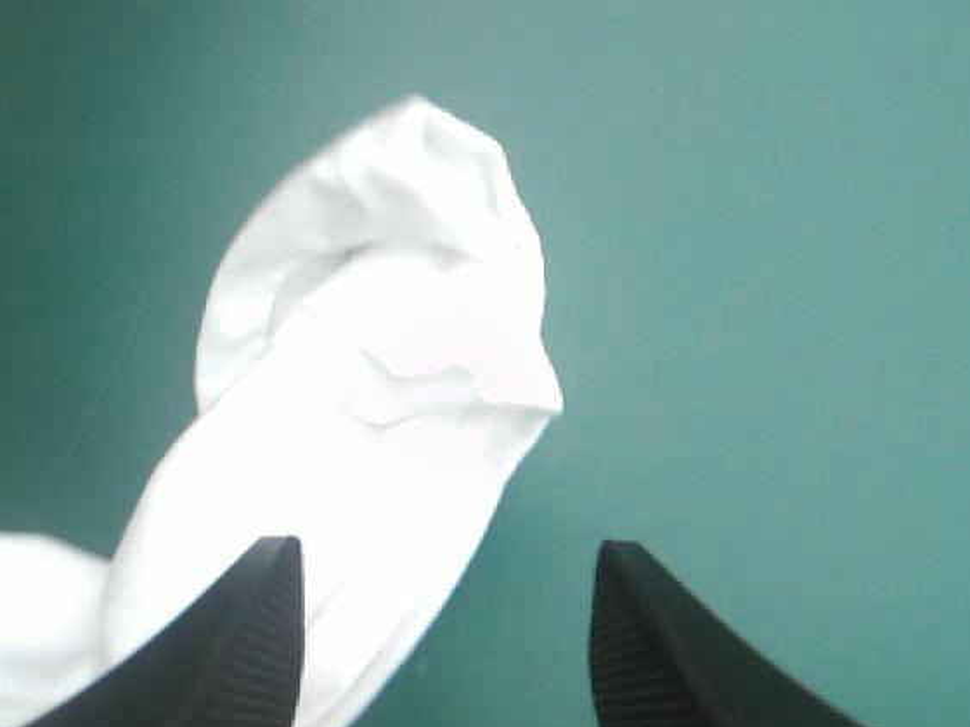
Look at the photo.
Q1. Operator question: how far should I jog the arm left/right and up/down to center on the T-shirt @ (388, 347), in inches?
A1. Left: 0.6 inches / up: 0.1 inches

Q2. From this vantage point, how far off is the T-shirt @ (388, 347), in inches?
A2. About 8.5 inches

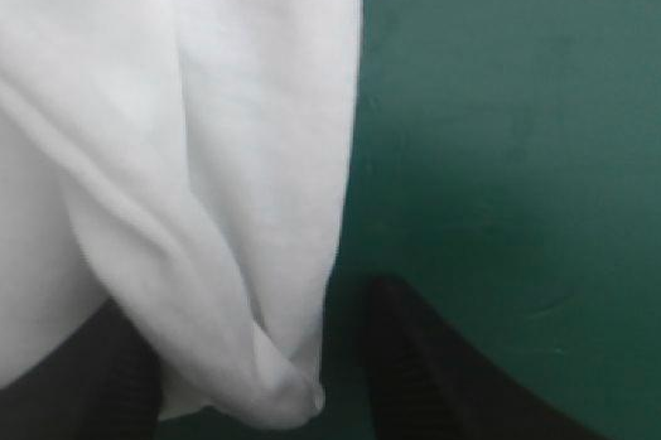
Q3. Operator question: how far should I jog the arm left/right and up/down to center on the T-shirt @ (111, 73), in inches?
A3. Left: 1.0 inches / up: 2.0 inches

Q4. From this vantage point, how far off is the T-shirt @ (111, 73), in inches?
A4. About 3.8 inches

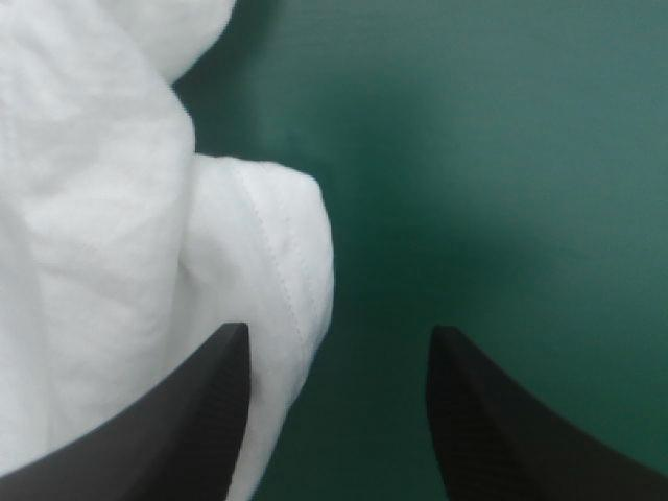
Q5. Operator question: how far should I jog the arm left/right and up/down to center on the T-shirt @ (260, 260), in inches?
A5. Left: 0.7 inches / up: 0.9 inches

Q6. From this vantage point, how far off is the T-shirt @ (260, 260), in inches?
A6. About 4.8 inches

